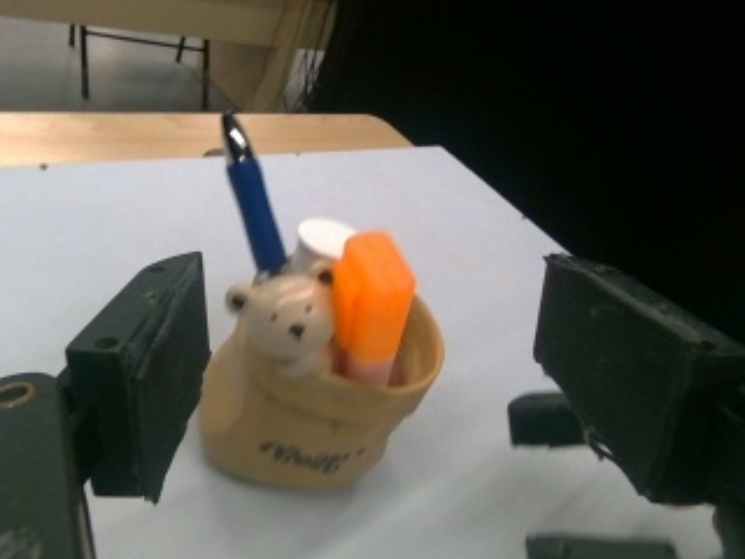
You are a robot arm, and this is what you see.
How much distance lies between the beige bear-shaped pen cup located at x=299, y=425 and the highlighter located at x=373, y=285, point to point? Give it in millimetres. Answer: Somewhere around 65 mm.
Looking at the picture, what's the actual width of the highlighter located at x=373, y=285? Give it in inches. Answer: Around 0.9 in across.
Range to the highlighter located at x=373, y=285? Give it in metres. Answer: Maybe 0.144 m.
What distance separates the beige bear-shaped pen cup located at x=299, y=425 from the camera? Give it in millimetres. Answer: I'd say 178 mm.
